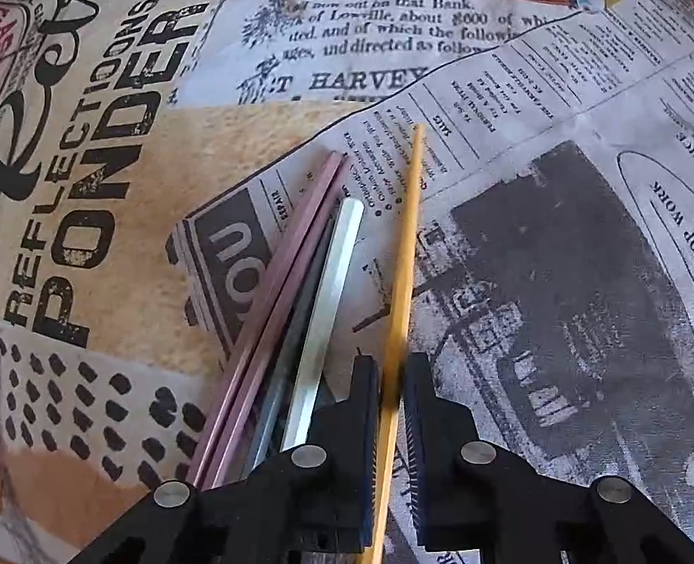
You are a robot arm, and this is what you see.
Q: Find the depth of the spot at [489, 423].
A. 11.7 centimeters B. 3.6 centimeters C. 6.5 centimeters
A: A
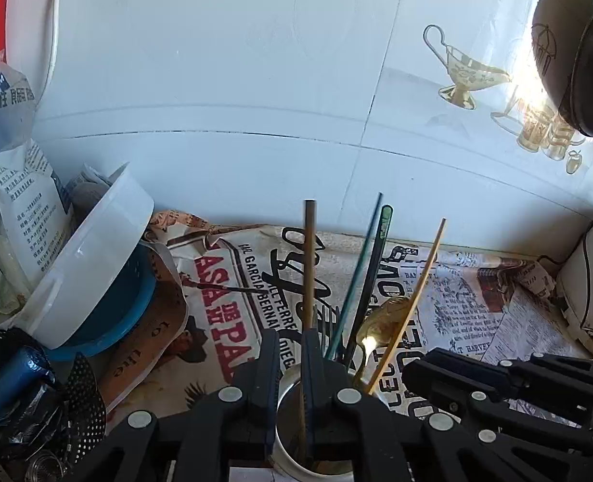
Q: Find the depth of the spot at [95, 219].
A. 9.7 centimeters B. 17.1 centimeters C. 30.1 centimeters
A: B
